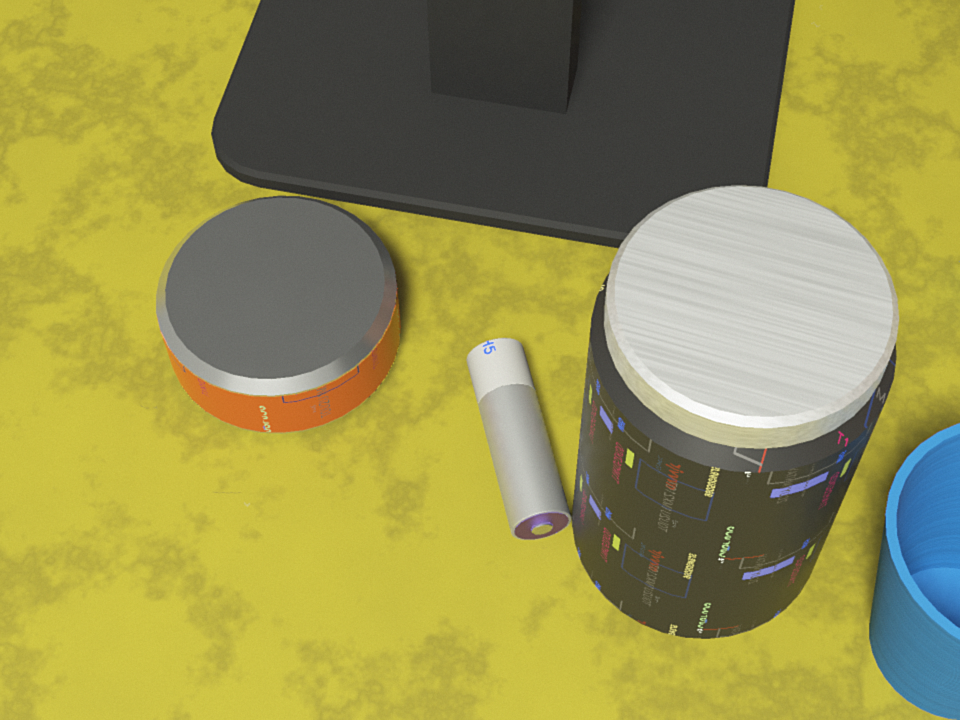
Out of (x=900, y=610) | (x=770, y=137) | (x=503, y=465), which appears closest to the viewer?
(x=900, y=610)

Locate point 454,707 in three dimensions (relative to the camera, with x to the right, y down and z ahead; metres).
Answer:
(-0.008, 0.112, 0.500)

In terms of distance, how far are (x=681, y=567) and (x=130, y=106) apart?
1.026ft

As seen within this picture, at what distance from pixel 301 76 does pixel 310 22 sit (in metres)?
0.030

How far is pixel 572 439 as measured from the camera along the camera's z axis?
0.551 metres

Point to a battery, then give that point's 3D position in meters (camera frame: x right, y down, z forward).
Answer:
[518, 440], at (0.013, 0.027, 0.528)

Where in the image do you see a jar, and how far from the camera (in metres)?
[727, 405], 0.393 metres

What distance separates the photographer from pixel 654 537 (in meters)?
0.453

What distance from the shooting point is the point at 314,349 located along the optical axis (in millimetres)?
530

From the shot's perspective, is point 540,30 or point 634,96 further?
point 634,96

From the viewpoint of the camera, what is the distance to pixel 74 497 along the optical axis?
1.774ft

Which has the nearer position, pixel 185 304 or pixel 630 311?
pixel 630 311

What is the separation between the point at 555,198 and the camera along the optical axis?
0.595 m

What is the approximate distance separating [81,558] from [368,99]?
0.707 ft

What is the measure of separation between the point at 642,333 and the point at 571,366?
16.4cm

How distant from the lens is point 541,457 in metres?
0.525

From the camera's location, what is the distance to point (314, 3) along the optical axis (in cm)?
64.9

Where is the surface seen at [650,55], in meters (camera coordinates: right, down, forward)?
(0.069, -0.124, 0.632)

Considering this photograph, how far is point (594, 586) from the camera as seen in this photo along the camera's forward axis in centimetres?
52.2
